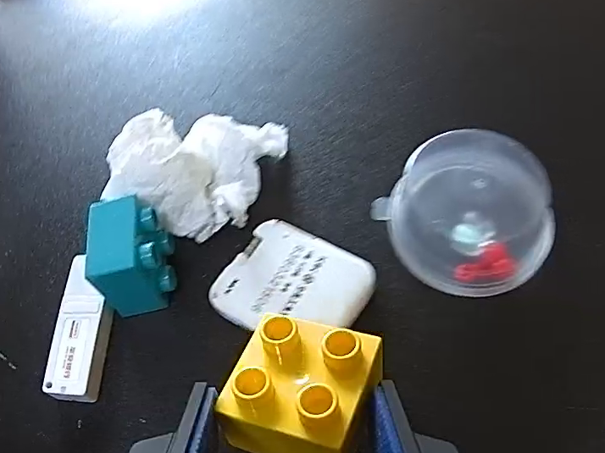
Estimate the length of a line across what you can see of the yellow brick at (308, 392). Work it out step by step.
Physical size ≈ 3.1 cm
Opposite edges: (235, 368), (363, 410)
Apparent size = sqrt((363 - 235)^2 + (410 - 368)^2) = 135 px
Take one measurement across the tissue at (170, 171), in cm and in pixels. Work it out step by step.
Physical size ≈ 5.8 cm
Opposite edges: (108, 162), (259, 186)
Apparent size = sqrt((259 - 108)^2 + (186 - 162)^2) = 153 px
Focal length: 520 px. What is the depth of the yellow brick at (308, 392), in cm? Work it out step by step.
Depth = focal length * physical size / apparent size = 520 * 3.1 / 135 = 11.9 cm
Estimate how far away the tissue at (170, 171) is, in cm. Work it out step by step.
Depth = focal length * physical size / apparent size = 520 * 5.8 / 153 = 19.7 cm
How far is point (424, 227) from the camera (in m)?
0.17
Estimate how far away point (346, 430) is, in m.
0.11
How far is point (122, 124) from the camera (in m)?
0.24
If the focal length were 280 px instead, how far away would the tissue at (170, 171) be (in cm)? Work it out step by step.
Depth = focal length * physical size / apparent size = 280 * 5.8 / 153 = 10.6 cm
